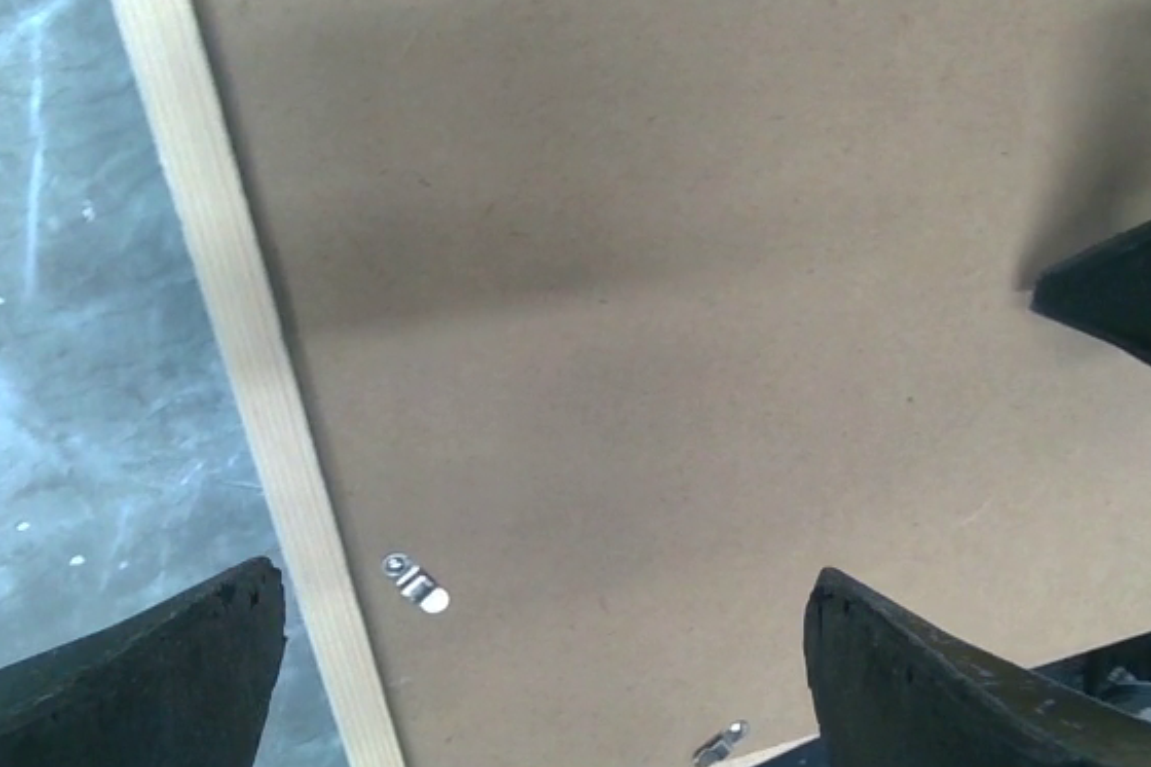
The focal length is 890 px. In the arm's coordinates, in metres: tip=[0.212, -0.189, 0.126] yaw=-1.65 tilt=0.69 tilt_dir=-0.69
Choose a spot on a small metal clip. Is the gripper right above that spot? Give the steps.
Small metal clip: pixel (420, 591)
Spot straight below the gripper: (393, 423)
Gap right in the picture ≈ 0.006 m
Gap up in the picture ≈ -0.052 m
Picture right, in the arm's axes = (cos(yaw), sin(yaw)) = (cos(-1.65), sin(-1.65)) = (-0.079, -0.997)
Picture up, in the arm's axes = (-sin(yaw), cos(yaw)) = (0.997, -0.079)
Move = gap right × picture right + gap up × picture up = 0.006 × (-0.079, -0.997) + (-0.052) × (0.997, -0.079) = (-0.052, -0.002) m
Target = tip + move = (0.212, -0.189) + (-0.052, -0.002) = (0.160, -0.191) m
Distance to move = √((-0.052)² + (-0.002)²) = 0.052 m
Lined up (within 0.02 m)? 0.052 ≥ 0.02, so no
